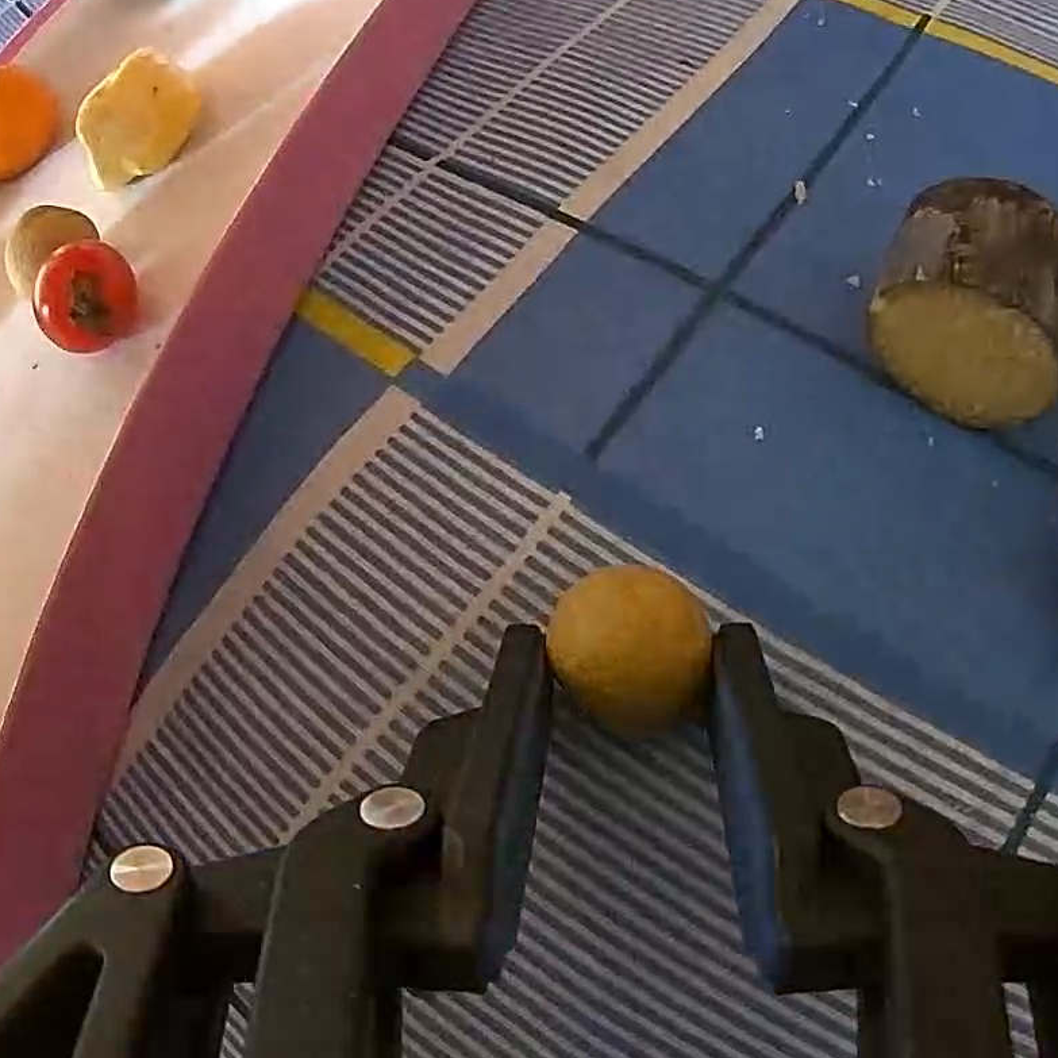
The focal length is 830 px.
How wide is the small yellow ball, for grasping purposes (cm)?
Close to 2.4 cm.
Nearer to camera: the round tan fruit at x=47, y=224, or the small yellow ball?
It looks like the small yellow ball is nearer.
